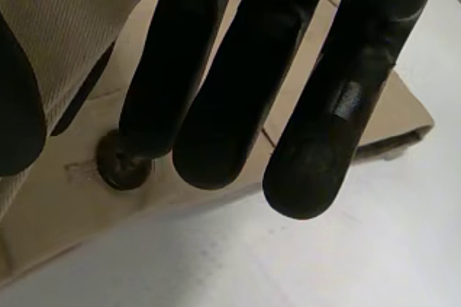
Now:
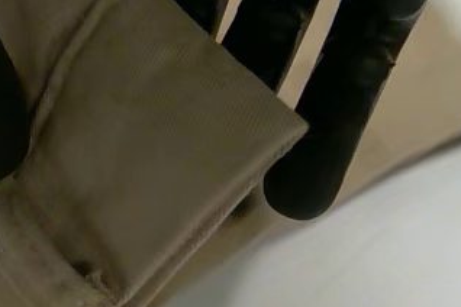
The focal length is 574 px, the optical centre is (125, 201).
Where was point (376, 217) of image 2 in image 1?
[254, 226]
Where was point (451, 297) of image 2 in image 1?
out of view
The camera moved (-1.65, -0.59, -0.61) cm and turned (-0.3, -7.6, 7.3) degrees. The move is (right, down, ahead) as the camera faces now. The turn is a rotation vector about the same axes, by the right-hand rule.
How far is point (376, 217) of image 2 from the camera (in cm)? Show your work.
Match in image 1: (254, 226)
Lens distortion: small
Without the rotation = (254, 226) rotated by (0.3, 7.6, -7.3) degrees = (339, 202)
Disparity in x = 339 - 376 = -37 px
Pixels from centre = 339 - 125 = 214 px
Depth = (focal length * move right - pixels from centre * move ahead) / disparity = (574 * (-1.65) - 214 * (-0.61)) / (-37) = (-947.1 - (-130.54)) / (-37) = -816.56 / (-37) = 22.1 cm
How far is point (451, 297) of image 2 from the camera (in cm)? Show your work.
Match in image 1: out of view, so can't triangulate
Estimated depth ~ 20.5 cm
